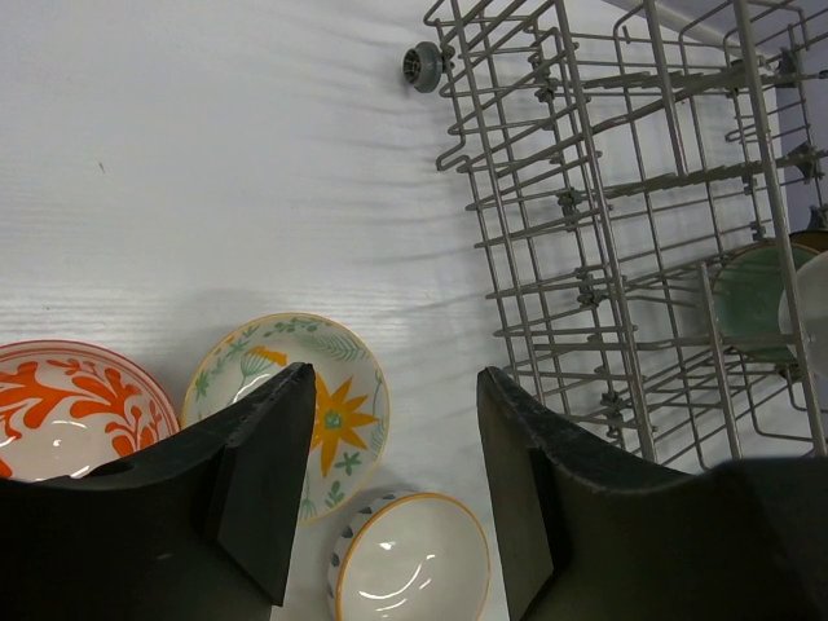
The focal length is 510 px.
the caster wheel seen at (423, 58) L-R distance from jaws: 11 mm right.
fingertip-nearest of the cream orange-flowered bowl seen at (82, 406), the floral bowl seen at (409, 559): The cream orange-flowered bowl.
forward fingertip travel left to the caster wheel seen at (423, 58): 299 mm.
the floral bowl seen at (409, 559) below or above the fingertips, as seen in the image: Below.
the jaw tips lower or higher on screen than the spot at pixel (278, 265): Lower.
